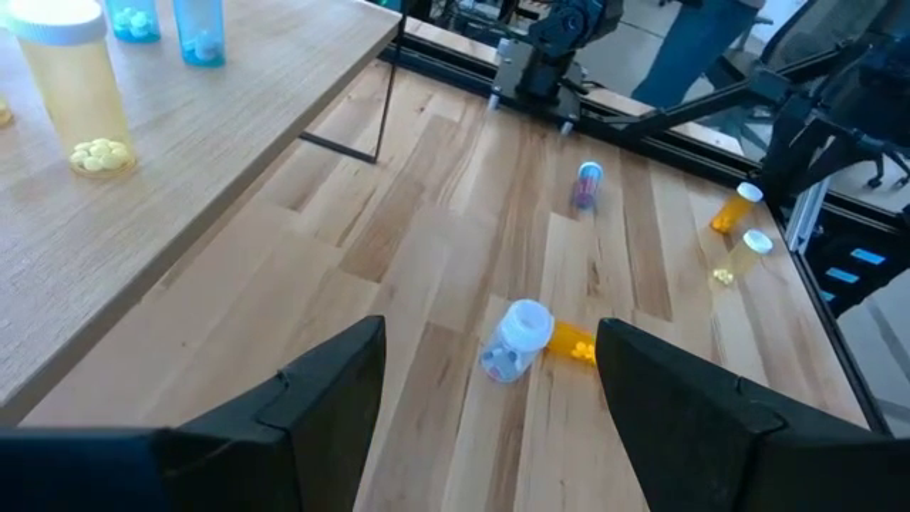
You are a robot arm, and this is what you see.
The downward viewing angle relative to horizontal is 44 deg.
